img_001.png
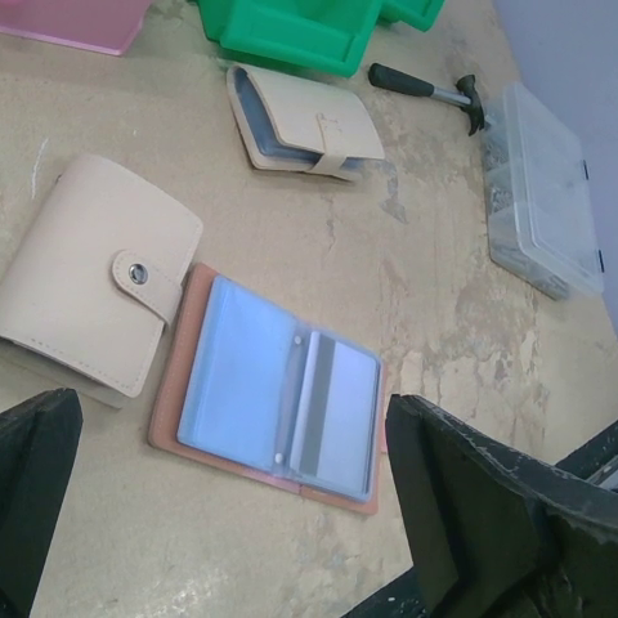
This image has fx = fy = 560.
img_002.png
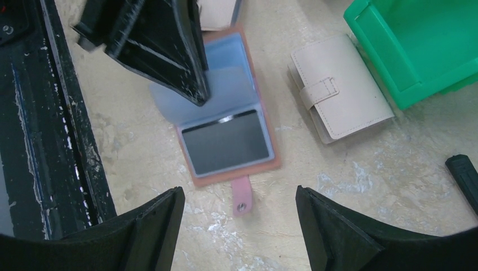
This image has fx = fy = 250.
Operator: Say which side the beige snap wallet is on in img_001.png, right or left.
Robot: Left.
